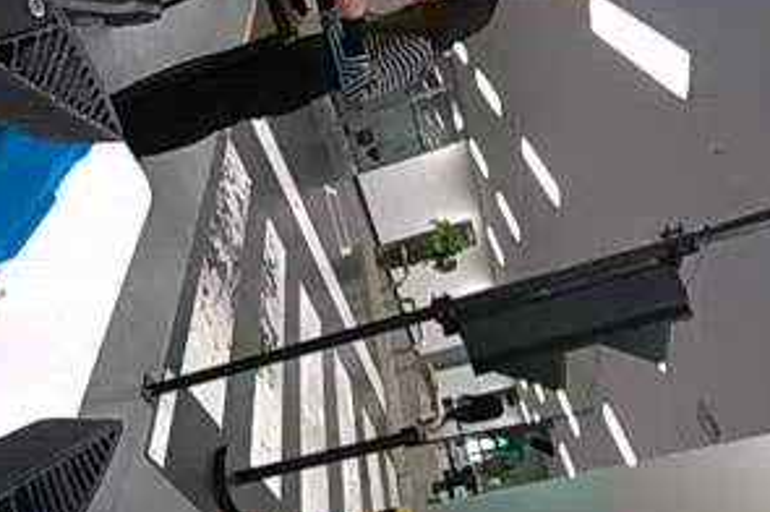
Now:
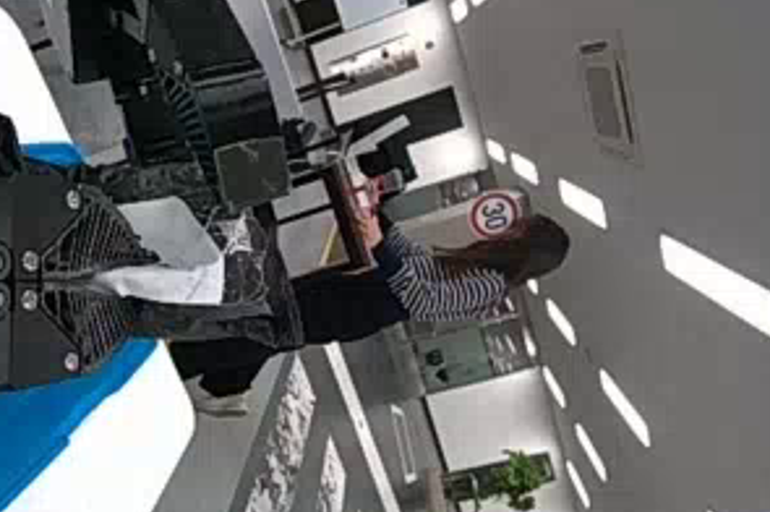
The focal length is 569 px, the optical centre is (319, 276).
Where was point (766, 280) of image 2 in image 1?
[679, 37]
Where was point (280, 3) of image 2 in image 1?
out of view
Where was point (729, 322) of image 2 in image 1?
[642, 83]
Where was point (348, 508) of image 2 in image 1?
[290, 279]
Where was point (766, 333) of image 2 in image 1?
[671, 90]
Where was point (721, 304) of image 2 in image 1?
[637, 65]
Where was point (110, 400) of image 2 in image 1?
[79, 166]
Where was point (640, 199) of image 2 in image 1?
out of view
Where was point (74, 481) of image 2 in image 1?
[60, 239]
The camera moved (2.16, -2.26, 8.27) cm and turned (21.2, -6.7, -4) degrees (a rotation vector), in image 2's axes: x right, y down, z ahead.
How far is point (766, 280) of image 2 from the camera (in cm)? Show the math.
Match in image 1: (679, 37)
Lens distortion: small
Corrected for the turn = (679, 37) rotated by (-21.2, 6.7, 4) degrees = (757, 278)
Parallax in x = 757 - 766 = -9 px, too small to triangulate
Estimated depth: about 295.1 cm
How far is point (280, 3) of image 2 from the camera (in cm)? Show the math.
Match in image 1: out of view, so can't triangulate
Estimated depth: about 695.8 cm
